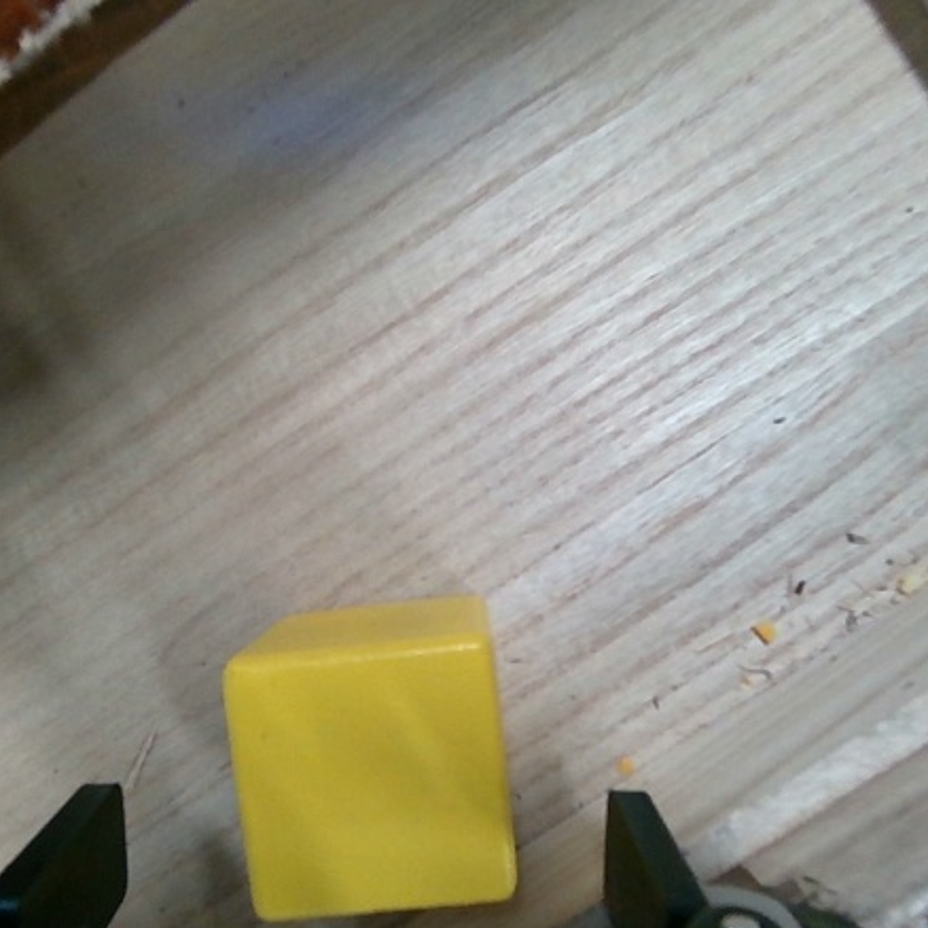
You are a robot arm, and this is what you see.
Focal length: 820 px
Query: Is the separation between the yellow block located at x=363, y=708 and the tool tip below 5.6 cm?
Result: yep
